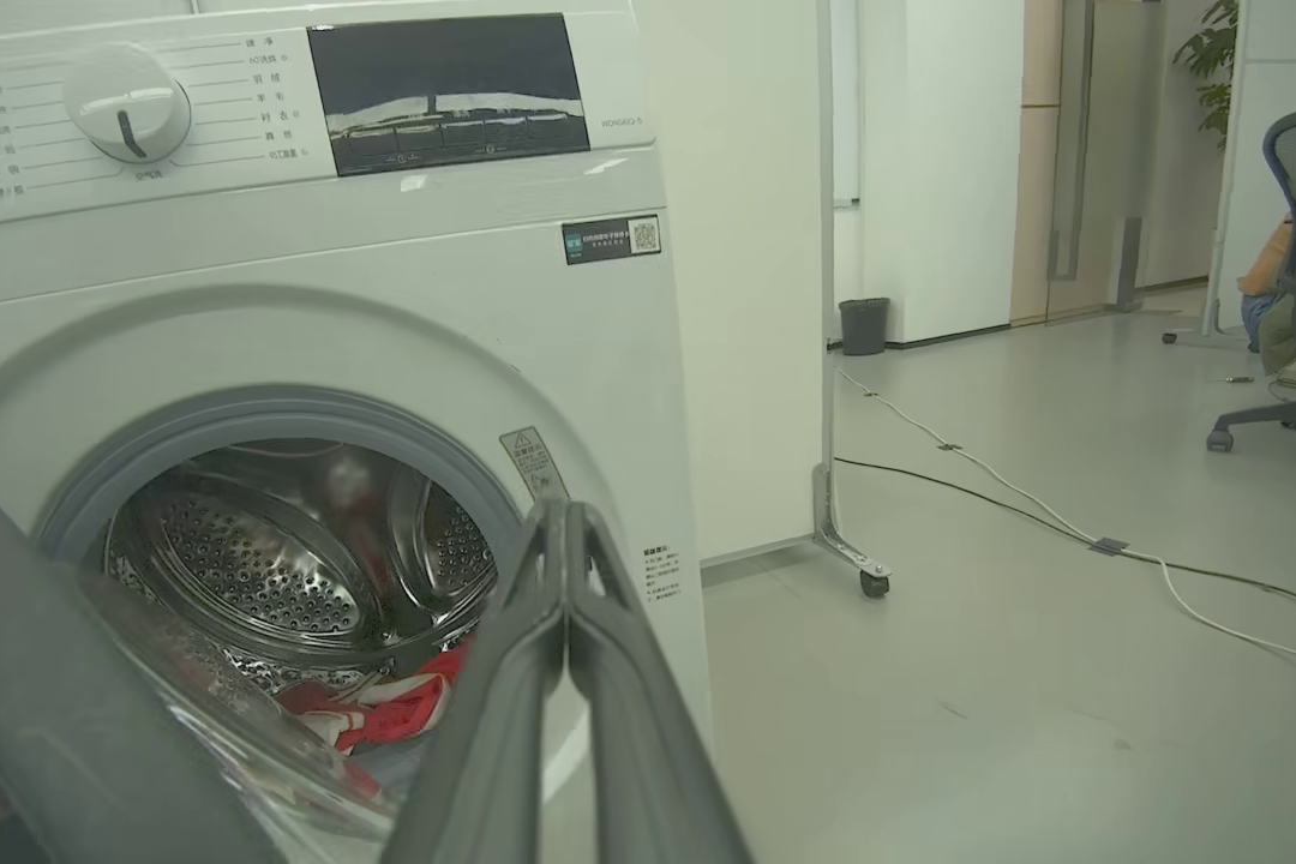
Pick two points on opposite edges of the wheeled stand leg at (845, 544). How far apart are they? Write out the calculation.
Real span ~ 21.3 cm
Endpoints: (813, 489), (876, 597)
Span in pixels = sqrt((876 - 813)**2 + (597 - 489)**2) = 125 px
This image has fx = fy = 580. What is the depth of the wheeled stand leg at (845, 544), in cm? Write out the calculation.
Distance = focal length * real span / span in pixels = 580 * 21.3 / 125 = 98.8 cm
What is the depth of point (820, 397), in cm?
102.8
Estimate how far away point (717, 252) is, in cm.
89.5
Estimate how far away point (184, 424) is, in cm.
26.9
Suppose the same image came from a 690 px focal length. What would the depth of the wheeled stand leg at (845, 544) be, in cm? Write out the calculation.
Distance = focal length * real span / span in pixels = 690 * 21.3 / 125 = 117.6 cm
